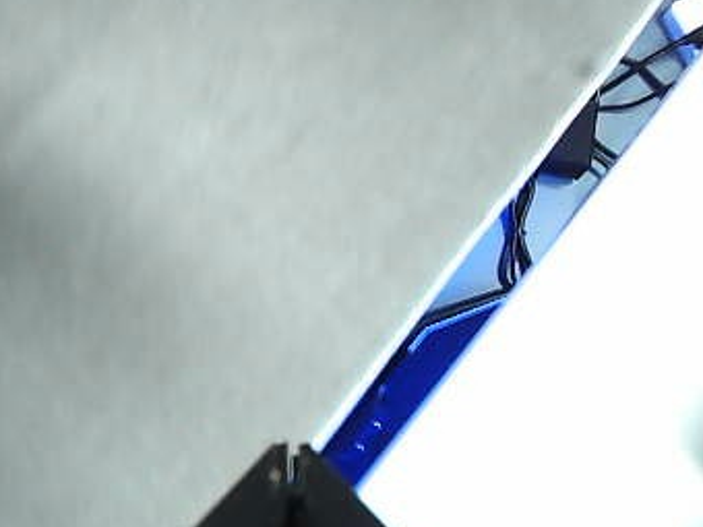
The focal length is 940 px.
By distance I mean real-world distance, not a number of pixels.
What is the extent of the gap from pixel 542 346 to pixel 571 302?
0.022 meters

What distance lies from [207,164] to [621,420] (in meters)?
0.197

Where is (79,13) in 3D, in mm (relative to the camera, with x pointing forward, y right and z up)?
(397, -116, 107)

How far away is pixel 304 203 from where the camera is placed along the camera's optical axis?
1.275 ft

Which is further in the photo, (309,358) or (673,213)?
(673,213)

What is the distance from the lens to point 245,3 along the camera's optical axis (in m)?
0.407

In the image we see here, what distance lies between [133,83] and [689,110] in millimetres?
239

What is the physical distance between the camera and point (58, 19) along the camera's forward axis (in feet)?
1.297

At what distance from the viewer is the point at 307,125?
1.303ft

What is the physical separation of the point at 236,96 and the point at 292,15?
45 mm

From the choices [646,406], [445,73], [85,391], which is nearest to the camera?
[85,391]

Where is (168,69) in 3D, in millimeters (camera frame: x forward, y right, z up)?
(396, -78, 82)

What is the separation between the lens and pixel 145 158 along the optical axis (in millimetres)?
385

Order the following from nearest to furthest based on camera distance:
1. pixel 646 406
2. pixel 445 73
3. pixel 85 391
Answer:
1. pixel 85 391
2. pixel 646 406
3. pixel 445 73

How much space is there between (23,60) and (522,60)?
0.698 feet

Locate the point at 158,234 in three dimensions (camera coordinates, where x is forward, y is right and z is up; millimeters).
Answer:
(378, -79, 12)

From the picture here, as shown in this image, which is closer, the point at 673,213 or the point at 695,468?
the point at 695,468

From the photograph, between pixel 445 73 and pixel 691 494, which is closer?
pixel 691 494

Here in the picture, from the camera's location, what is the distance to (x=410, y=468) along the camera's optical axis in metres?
0.367

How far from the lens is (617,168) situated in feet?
1.345

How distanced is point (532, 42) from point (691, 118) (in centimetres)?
7.6

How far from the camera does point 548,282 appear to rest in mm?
392

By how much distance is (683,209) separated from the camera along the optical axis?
0.407m
